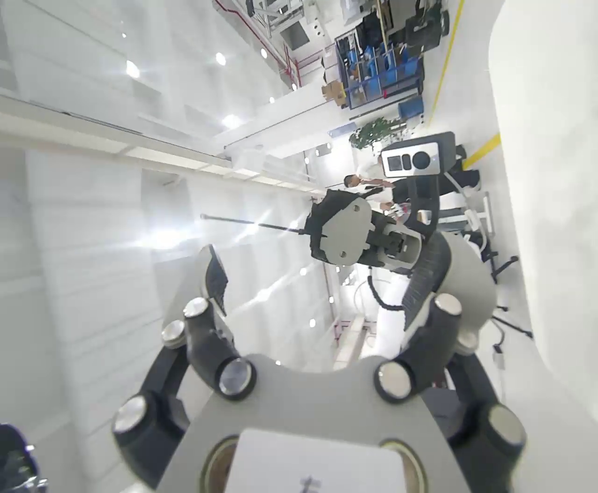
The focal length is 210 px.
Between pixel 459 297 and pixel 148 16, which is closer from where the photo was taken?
pixel 459 297

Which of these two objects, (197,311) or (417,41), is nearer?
(197,311)

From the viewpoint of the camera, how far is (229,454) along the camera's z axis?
49 millimetres

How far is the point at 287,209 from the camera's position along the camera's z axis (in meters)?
6.827

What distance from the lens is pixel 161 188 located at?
4.218m

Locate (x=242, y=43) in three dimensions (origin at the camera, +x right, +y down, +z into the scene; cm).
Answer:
(-202.2, -506.1, 562.8)

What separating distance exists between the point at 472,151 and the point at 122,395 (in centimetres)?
607.9

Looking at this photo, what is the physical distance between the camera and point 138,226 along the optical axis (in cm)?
370.4

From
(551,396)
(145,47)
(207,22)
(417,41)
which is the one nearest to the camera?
(551,396)

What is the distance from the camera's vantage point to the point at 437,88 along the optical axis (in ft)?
11.060

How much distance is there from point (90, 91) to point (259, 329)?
17.403ft

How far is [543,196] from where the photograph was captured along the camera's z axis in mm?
280

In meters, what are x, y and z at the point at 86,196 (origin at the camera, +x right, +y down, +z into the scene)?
(-3.591, -0.528, 3.243)

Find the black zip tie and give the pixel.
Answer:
(243,223)

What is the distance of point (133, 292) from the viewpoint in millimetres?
3537

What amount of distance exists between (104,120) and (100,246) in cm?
194.6

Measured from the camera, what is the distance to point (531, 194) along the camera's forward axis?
0.304m

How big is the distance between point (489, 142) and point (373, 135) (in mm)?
3558
